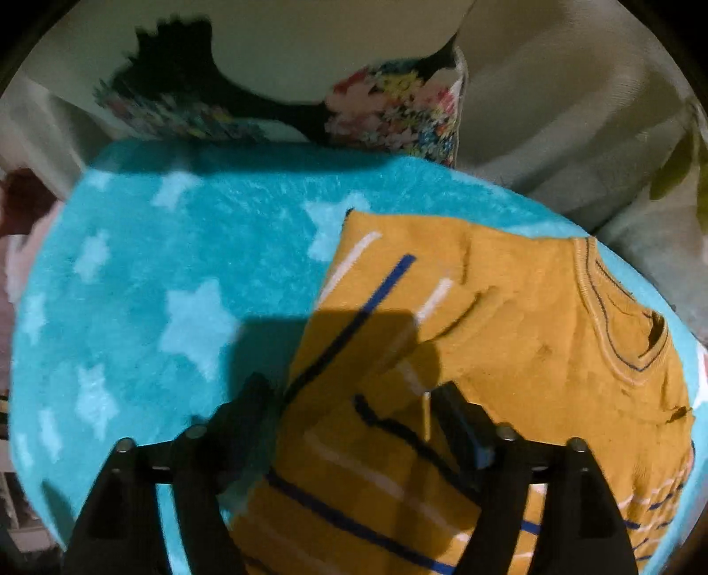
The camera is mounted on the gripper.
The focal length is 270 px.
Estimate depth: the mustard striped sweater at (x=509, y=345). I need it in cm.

Its depth is about 10.4 centimetres.

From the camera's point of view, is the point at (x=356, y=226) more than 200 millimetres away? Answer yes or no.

No

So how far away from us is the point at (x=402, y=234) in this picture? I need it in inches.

About 4.7 inches from the camera.

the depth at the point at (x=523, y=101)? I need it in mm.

130 millimetres, roughly.

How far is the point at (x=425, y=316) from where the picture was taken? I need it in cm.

Close to 10.5 centimetres.

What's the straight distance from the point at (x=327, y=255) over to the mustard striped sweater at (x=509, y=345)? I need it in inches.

Approximately 3.6 inches.

